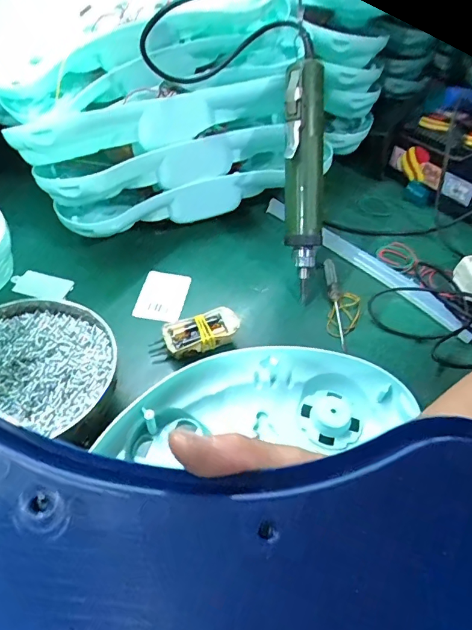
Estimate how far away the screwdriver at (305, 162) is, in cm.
48.4
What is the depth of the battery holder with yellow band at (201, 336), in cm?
47.0
